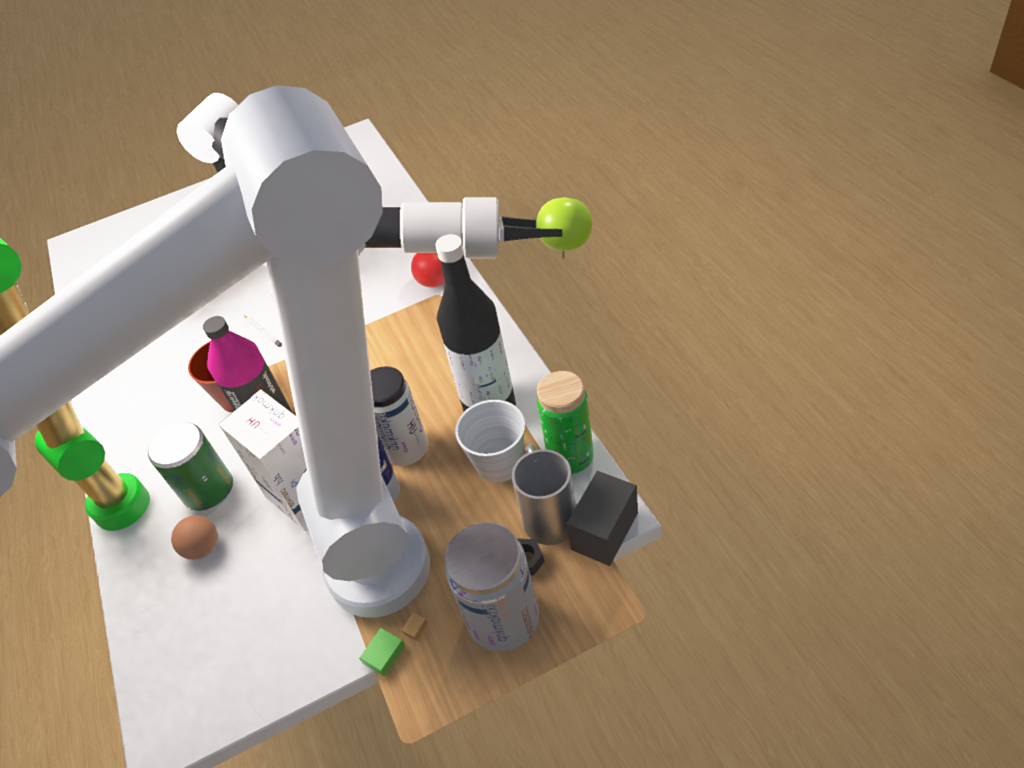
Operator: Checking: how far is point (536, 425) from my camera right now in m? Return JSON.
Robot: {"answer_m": 1.178}
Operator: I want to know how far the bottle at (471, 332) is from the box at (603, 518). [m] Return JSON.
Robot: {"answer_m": 0.275}
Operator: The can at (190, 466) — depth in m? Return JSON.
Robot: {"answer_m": 1.092}
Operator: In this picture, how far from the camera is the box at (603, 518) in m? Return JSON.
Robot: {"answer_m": 0.993}
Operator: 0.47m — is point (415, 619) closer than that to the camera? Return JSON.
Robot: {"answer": false}
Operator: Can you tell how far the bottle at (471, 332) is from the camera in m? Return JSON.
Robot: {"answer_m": 1.046}
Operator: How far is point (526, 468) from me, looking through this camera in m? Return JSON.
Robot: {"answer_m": 1.030}
